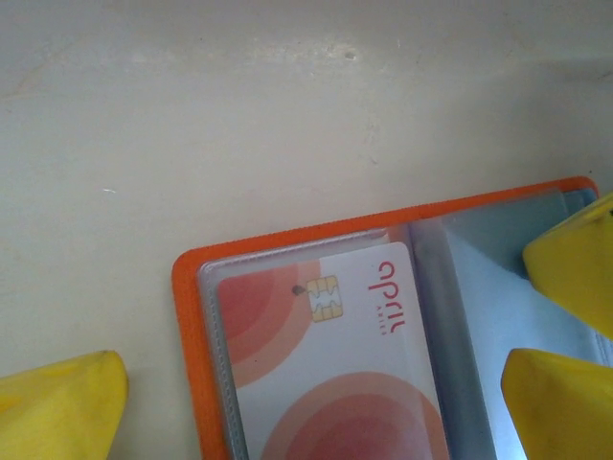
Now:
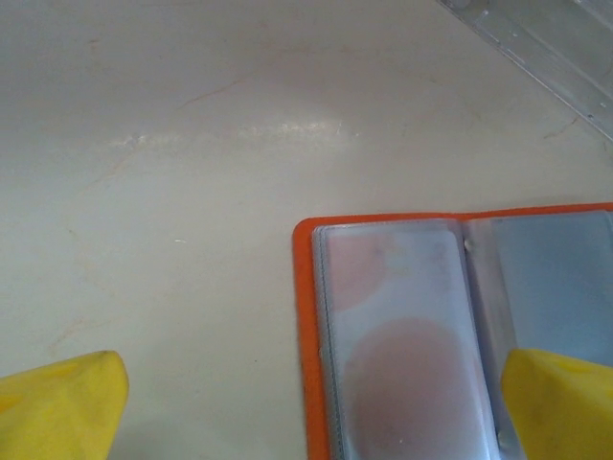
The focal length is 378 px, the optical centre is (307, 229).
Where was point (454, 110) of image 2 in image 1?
[490, 32]
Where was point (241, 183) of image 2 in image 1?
[194, 117]
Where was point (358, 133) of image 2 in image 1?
[357, 56]
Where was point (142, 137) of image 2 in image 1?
[58, 44]
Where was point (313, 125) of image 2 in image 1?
[297, 40]
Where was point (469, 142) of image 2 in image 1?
[504, 77]
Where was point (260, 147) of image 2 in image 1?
[222, 67]
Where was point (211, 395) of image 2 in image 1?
[144, 384]
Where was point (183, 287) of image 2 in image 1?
[112, 250]
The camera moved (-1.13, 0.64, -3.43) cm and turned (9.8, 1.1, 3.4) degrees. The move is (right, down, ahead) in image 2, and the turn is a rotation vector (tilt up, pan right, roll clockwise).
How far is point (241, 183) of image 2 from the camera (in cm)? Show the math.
In image 1: (194, 117)
Lens distortion: small
Corrected for the turn = (194, 117) rotated by (-9.8, -1.1, -3.4) degrees = (186, 191)
Parallax in x = 186 - 241 = -55 px
Pixels from centre = 186 - 307 = -121 px
Depth = (focal length × move right - pixels from centre × move ahead) / parallax = (378 × (-1.13) - (-121) × (-3.43)) / (-55) = (-427.14 - 415.03) / (-55) = -842.17 / (-55) = 15.3 cm
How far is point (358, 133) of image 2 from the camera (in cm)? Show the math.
In image 1: (357, 56)
Lens distortion: small
Corrected for the turn = (357, 56) rotated by (-9.8, -1.1, -3.4) degrees = (339, 127)
Parallax in x = 339 - 358 = -19 px
Pixels from centre = 339 - 307 = 32 px
Depth = (focal length × move right - pixels from centre × move ahead) / parallax = (378 × (-1.13) - 32 × (-3.43)) / (-19) = (-427.14 - (-109.76)) / (-19) = -317.38 / (-19) = 16.7 cm
